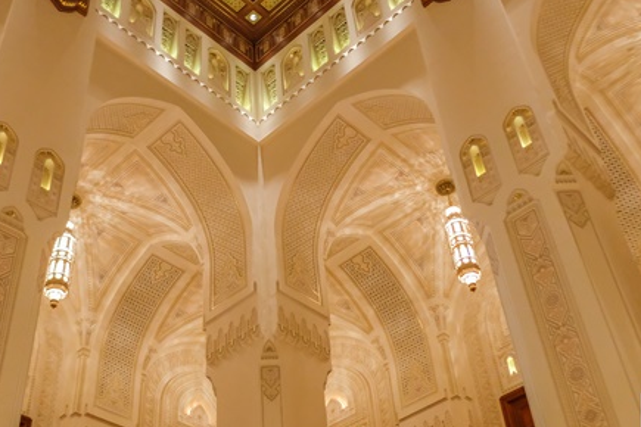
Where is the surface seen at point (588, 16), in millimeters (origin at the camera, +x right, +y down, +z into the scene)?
(2471, -1826, 7461)

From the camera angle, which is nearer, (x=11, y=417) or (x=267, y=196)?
(x=11, y=417)

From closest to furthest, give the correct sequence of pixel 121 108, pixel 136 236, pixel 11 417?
pixel 11 417
pixel 121 108
pixel 136 236

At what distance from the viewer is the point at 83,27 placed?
24.3ft

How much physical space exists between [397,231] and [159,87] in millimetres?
3789

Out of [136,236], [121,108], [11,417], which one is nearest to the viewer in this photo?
[11,417]

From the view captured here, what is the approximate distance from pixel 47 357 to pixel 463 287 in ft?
17.3

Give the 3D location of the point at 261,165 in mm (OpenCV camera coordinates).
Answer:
(-678, -549, 8983)

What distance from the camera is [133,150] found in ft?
28.4

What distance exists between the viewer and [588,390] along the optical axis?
16.4ft

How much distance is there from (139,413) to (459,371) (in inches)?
157

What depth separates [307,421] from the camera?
7242 millimetres

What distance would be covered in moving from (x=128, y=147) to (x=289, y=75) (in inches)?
87.7

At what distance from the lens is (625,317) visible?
5164 millimetres

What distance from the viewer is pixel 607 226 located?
583cm

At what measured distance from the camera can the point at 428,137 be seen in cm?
912

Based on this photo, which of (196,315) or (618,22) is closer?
(618,22)

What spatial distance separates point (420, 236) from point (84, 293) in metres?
4.40

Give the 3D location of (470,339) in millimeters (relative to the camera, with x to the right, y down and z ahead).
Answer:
(1853, 1559, 10109)

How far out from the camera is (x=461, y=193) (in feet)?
21.2

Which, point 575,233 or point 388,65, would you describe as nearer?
point 575,233

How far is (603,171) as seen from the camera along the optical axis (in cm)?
619

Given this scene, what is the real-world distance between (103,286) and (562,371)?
258 inches
